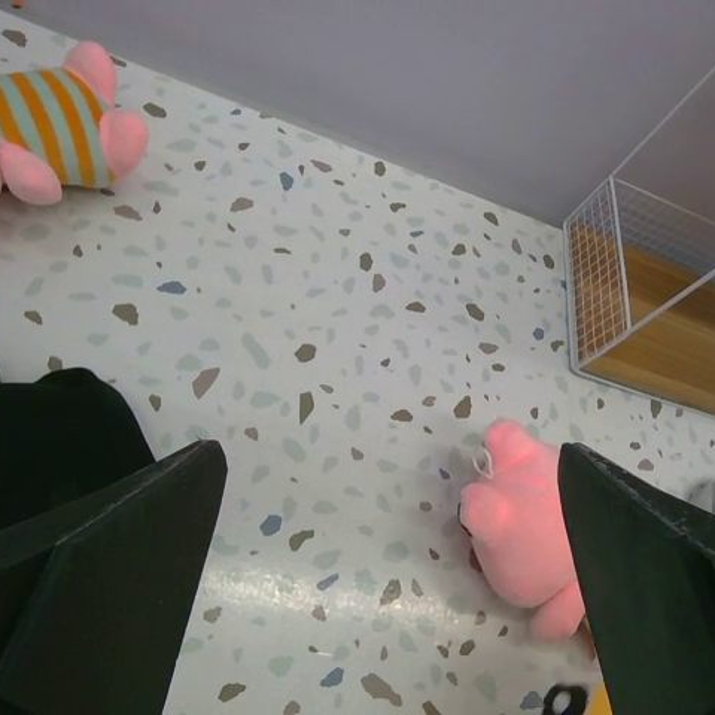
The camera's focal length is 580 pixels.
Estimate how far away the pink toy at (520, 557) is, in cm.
41.1
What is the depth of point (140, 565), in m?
0.10
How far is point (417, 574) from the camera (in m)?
0.42
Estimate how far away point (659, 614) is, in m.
0.09
